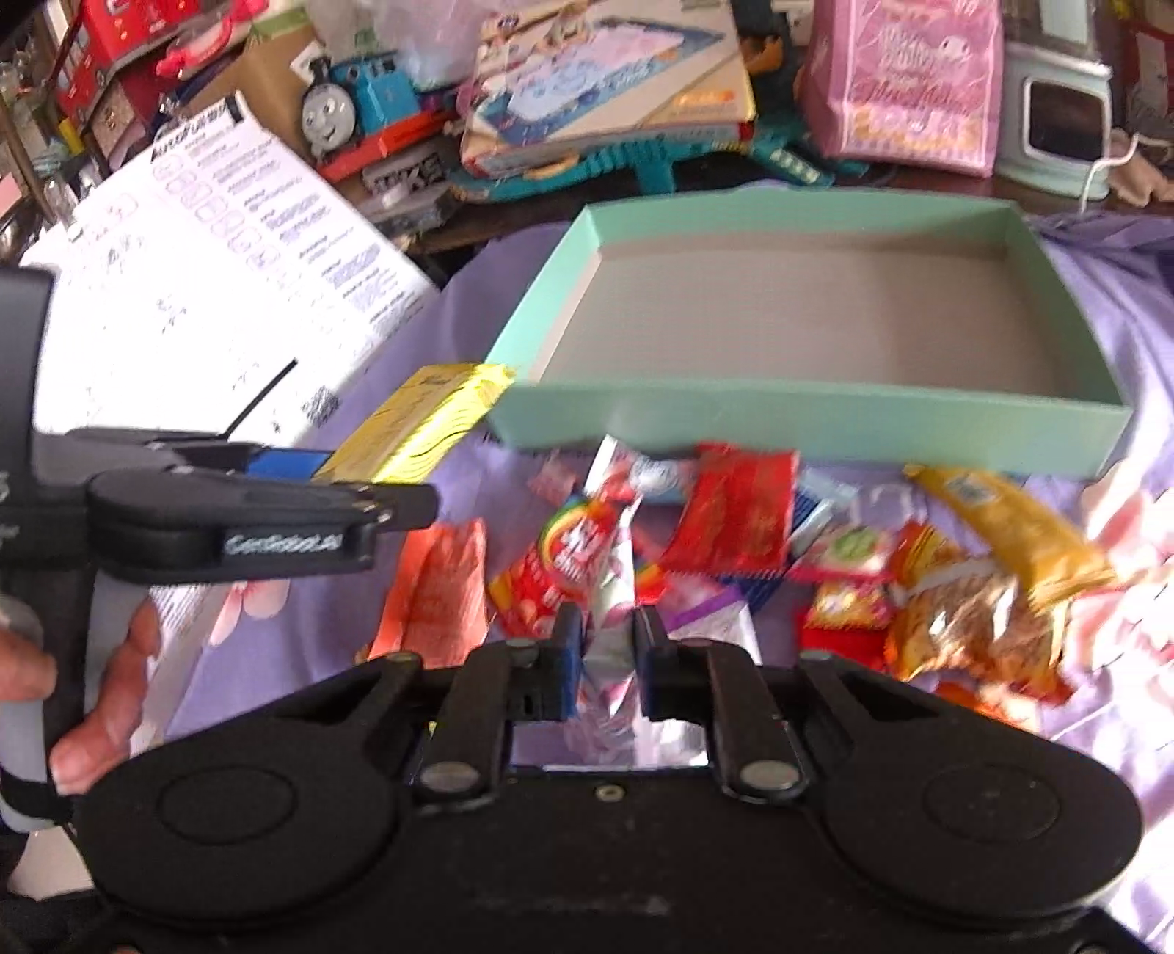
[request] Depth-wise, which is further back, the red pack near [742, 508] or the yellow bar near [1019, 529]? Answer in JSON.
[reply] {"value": "red pack"}
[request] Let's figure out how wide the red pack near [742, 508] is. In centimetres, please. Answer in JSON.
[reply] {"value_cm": 5.2}
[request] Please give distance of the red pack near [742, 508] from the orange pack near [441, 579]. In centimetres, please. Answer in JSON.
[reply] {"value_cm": 15.3}
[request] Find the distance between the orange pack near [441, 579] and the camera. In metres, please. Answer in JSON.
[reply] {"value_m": 0.265}
